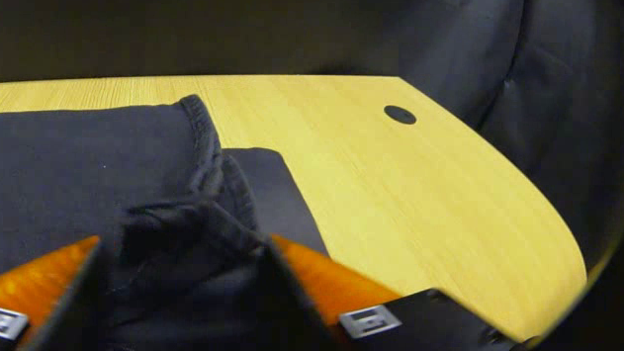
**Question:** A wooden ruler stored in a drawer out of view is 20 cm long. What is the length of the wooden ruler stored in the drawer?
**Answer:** The wooden ruler is 20 cm long.

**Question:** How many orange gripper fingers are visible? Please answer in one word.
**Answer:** Two

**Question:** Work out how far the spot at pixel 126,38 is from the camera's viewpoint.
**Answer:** 11.5 inches

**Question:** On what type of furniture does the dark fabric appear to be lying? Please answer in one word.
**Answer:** Table

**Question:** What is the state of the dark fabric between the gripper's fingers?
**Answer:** Bunched up and creased

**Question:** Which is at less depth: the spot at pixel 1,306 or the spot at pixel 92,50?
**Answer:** the spot at pixel 1,306

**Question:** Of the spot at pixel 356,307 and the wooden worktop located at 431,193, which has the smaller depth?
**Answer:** the spot at pixel 356,307

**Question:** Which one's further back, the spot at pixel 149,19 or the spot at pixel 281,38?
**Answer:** the spot at pixel 281,38

